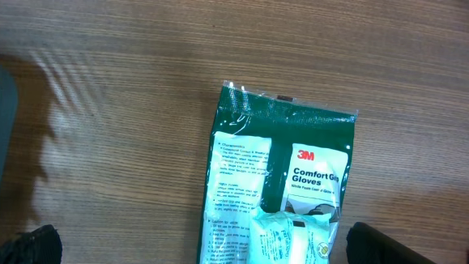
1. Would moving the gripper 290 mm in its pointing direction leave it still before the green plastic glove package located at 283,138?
no
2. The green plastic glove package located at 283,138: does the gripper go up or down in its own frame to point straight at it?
down
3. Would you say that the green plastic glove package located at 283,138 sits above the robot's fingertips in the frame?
yes
